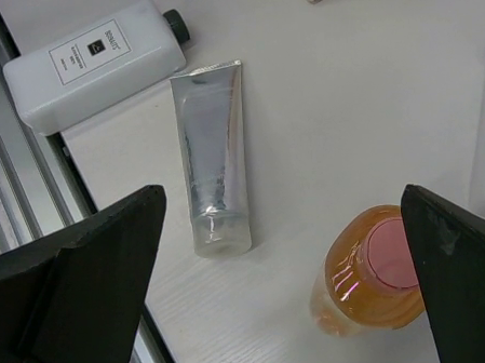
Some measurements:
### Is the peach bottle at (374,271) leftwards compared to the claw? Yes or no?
no

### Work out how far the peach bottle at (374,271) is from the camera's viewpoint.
The peach bottle at (374,271) sits about 16.9 cm away.

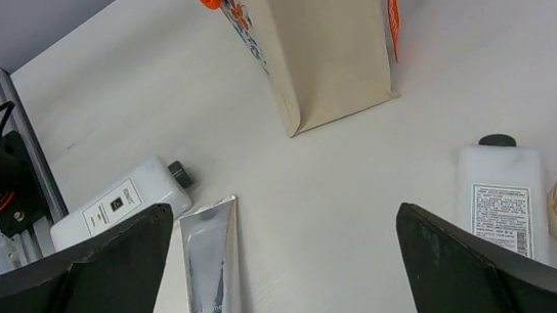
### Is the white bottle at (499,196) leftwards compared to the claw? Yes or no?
no

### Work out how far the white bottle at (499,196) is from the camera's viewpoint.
The white bottle at (499,196) sits about 36.6 cm away.

